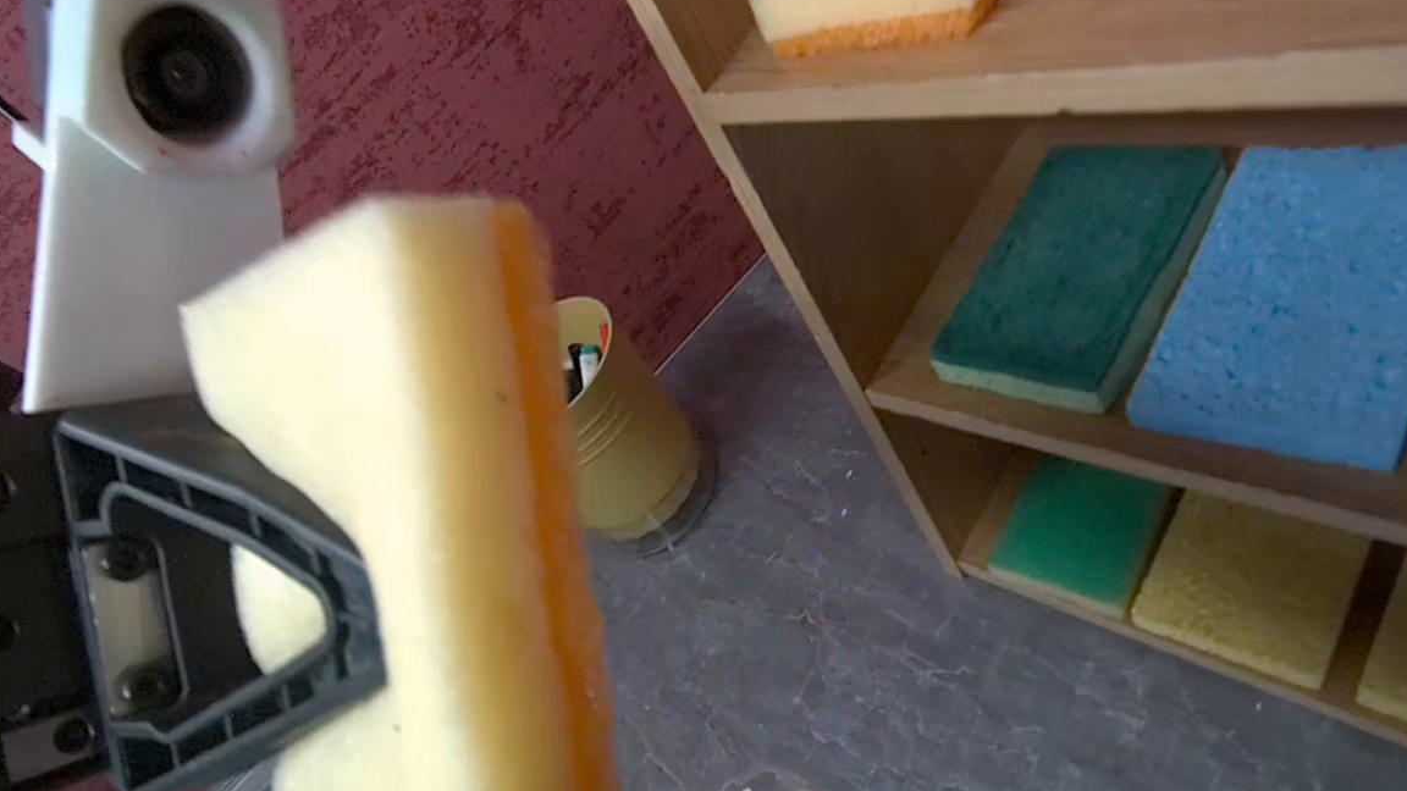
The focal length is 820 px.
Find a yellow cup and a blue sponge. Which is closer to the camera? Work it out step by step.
Yellow cup: pixel (650, 476), depth ≈ 57.8 cm
Blue sponge: pixel (1309, 314), depth ≈ 27.3 cm
Compare the depths: 27.3 < 57.8
Closer: blue sponge
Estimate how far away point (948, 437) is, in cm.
43.2
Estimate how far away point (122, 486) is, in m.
0.130
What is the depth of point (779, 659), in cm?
52.3
